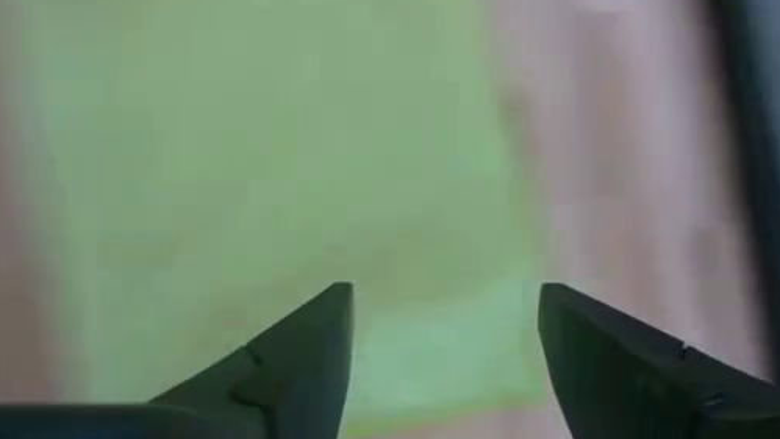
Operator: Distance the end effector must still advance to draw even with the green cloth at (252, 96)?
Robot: About 8.0 centimetres, forward only.
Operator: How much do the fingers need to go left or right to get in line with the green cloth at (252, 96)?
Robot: Should be 6.1 centimetres to the left.
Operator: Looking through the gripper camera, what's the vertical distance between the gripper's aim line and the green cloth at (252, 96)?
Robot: That's 3.3 centimetres up, gripper frame.
